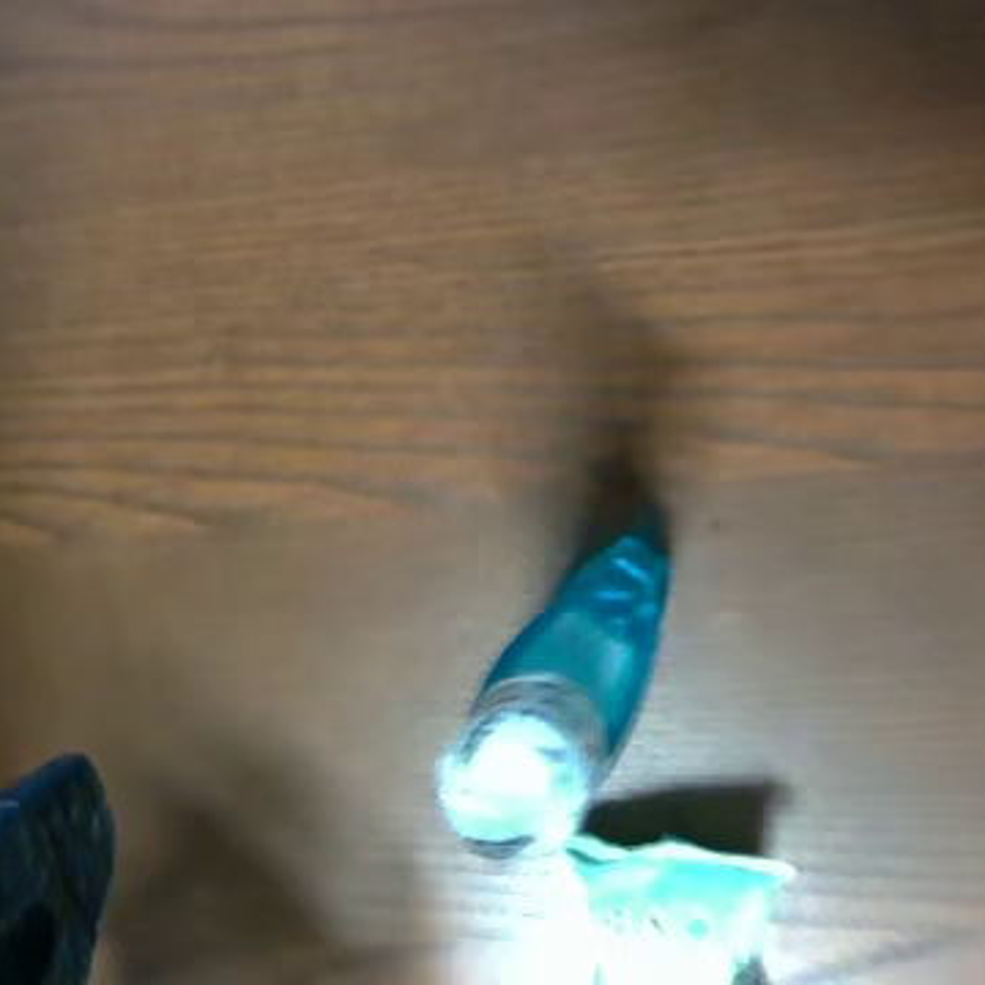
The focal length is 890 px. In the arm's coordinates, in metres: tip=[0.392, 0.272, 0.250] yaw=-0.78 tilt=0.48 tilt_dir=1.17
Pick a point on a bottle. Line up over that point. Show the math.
Bottle: at (529, 756)
Spot straight below the gripper: (655, 603)
Gap right in the image ≈ -0.020 m
Gap up in the image ≈ -0.020 m
Image right, in the arm's axes = (cos(yaw), sin(yaw)) = (cos(-0.78), sin(-0.78)) = (0.711, -0.703)
Image up, in the arm's axes = (-sin(yaw), cos(yaw)) = (0.703, 0.711)
Move = gap right * image right + gap up * image up = -0.020 * (0.711, -0.703) + (-0.020) * (0.703, 0.711) = (-0.028, 0.000) m
Target = tip + move = (0.392, 0.272) + (-0.028, 0.000) = (0.364, 0.272) m
Distance to move = sqrt((-0.028)^2 + 0.000^2) = 0.028 m
Lined up to begin with (within 0.02 m)? 0.028 >= 0.02, so no
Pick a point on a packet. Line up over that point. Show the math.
Packet: at (682, 901)
Spot straight below the gripper: (655, 603)
Gap right in the image ≈ 0.009 m
Gap up in the image ≈ -0.112 m
Image right, in the arm's axes = (cos(yaw), sin(yaw)) = (cos(-0.78), sin(-0.78)) = (0.711, -0.703)
Image up, in the arm's axes = (-sin(yaw), cos(yaw)) = (0.703, 0.711)
Move = gap right * image right + gap up * image up = 0.009 * (0.711, -0.703) + (-0.112) * (0.703, 0.711) = (-0.072, -0.086) m
Target = tip + move = (0.392, 0.272) + (-0.072, -0.086) = (0.320, 0.186) m
Distance to move = sqrt((-0.072)^2 + (-0.086)^2) = 0.112 m
Lined up to begin with (within 0.02 m)? 0.112 >= 0.02, so no
